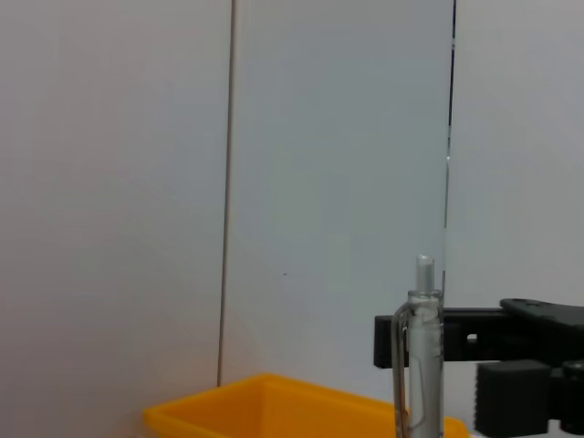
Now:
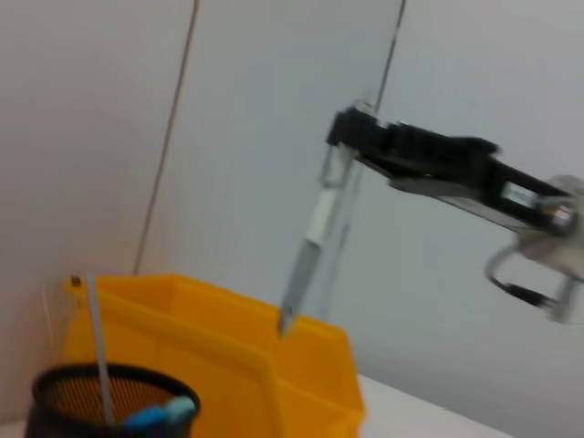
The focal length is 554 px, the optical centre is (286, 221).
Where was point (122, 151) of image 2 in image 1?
[183, 261]
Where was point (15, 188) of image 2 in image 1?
[79, 328]
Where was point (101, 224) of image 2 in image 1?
[175, 340]
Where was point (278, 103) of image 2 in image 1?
[340, 167]
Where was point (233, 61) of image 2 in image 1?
[282, 140]
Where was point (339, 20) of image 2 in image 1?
[389, 66]
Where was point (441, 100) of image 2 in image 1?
[521, 120]
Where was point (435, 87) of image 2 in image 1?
[511, 107]
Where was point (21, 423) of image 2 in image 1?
out of view
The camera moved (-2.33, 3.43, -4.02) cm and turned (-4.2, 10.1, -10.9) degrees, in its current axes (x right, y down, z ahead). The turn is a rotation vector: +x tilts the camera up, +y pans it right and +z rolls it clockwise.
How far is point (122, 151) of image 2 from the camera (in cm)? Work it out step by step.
In image 1: (183, 261)
Lens distortion: small
Without the rotation = (183, 261) rotated by (4.2, -10.1, 10.9) degrees = (76, 191)
Shift in x = 76 - 122 = -46 px
Pixels from centre = 76 - 286 = -210 px
Depth = (focal length * move right - pixels from centre * move ahead) / shift = (554 * (-2.33) - (-210) * (-4.02)) / (-46) = (-1290.82 - 844.2) / (-46) = -2135.02 / (-46) = 46.4 cm
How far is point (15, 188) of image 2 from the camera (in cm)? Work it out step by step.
In image 1: (79, 328)
Lens distortion: small
Without the rotation = (79, 328) rotated by (4.2, -10.1, 10.9) degrees = (-53, 240)
Shift in x = -53 - 15 = -68 px
Pixels from centre = -53 - 286 = -339 px
Depth = (focal length * move right - pixels from centre * move ahead) / shift = (554 * (-2.33) - (-339) * (-4.02)) / (-68) = (-1290.82 - 1362.78) / (-68) = -2653.6 / (-68) = 39.0 cm
